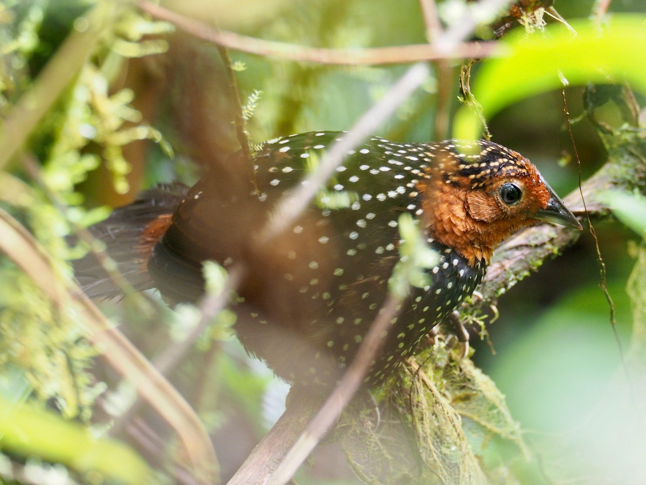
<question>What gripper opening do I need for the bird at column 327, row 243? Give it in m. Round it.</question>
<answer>Around 0.09 m.</answer>
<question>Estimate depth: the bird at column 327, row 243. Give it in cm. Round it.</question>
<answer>Around 27 cm.</answer>
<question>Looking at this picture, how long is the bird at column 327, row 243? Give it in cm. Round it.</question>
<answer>Around 18 cm.</answer>
